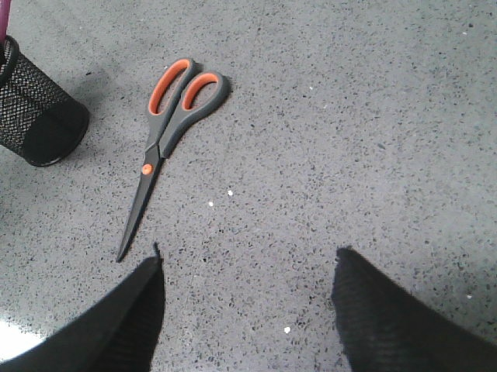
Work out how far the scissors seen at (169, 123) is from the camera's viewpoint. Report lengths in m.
approx. 0.341 m
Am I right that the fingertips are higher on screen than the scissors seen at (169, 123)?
no
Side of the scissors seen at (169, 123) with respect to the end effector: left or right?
left
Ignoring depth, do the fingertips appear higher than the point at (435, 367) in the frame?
yes
